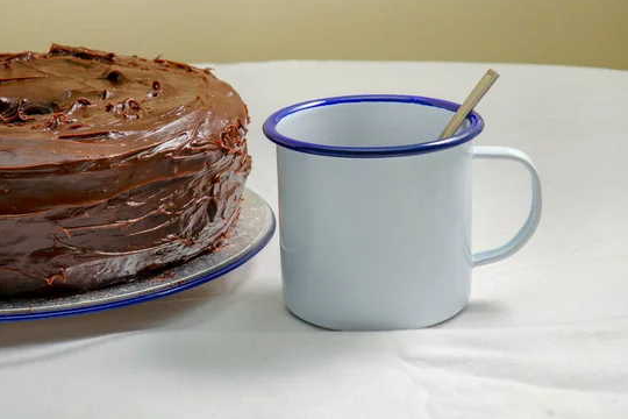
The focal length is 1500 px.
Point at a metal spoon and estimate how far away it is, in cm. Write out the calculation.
Position in the image: (470, 103)
Edge pixels: (441, 139), (496, 71)
Size in the image = sqrt((496 - 441)**2 + (139 - 71)**2) = 87 px
True size ~ 3.4 cm
Distance from the camera = focal length * true size / size in the image = 1500 * 3.4 / 87 = 58.6 cm
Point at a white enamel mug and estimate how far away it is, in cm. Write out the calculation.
Position in the image: (382, 210)
Edge pixels: (358, 96), (405, 328)
Size in the image = sqrt((405 - 358)**2 + (328 - 96)**2) = 237 px
True size ~ 9.3 cm
Distance from the camera = focal length * true size / size in the image = 1500 * 9.3 / 237 = 58.9 cm
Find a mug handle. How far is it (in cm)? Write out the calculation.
Position in the image: (533, 211)
Edge pixels: (508, 256), (514, 149)
Size in the image = sqrt((514 - 508)**2 + (256 - 149)**2) = 107 px
True size ~ 4.5 cm
Distance from the camera = focal length * true size / size in the image = 1500 * 4.5 / 107 = 63.1 cm
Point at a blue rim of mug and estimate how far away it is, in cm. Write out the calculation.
Position in the image: (370, 150)
Edge pixels: (263, 129), (484, 125)
Size in the image = sqrt((484 - 263)**2 + (129 - 125)**2) = 221 px
True size ~ 8.6 cm
Distance from the camera = focal length * true size / size in the image = 1500 * 8.6 / 221 = 58.4 cm
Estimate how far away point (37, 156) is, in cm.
58.0
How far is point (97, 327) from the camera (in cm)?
61.2
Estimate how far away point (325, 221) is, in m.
0.587
